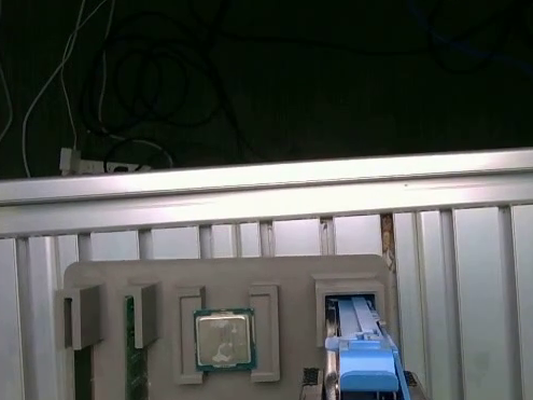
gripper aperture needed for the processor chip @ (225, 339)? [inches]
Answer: 1.4in.
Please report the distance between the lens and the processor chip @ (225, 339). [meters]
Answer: 0.259m.
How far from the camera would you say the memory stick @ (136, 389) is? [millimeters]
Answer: 253mm.
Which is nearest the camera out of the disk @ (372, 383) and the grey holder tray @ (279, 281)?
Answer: The disk.
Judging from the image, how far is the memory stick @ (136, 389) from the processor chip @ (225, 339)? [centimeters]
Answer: 6.0cm.
